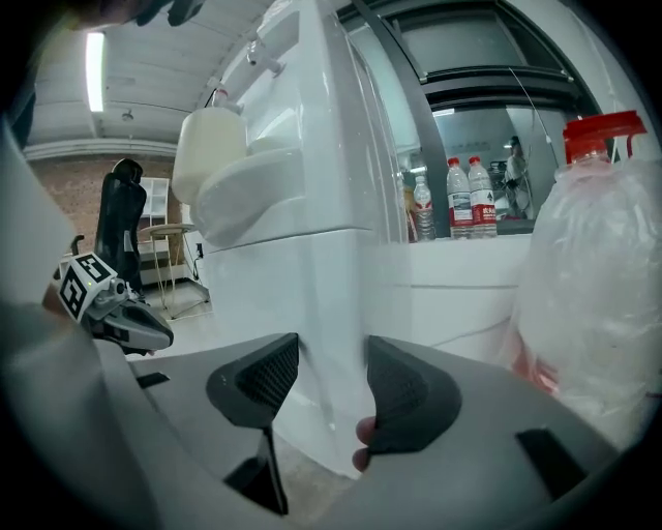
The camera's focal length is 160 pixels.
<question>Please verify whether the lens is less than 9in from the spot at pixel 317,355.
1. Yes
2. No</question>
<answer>1.</answer>
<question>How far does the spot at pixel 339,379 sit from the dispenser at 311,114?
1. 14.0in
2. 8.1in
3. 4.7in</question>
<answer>2.</answer>
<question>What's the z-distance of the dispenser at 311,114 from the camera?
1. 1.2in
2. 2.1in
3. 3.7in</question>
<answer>3.</answer>
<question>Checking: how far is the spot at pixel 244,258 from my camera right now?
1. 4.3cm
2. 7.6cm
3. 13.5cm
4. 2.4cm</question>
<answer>3.</answer>
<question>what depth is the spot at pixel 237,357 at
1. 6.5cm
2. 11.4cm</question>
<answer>1.</answer>
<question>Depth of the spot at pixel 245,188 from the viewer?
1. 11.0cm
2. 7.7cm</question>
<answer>1.</answer>
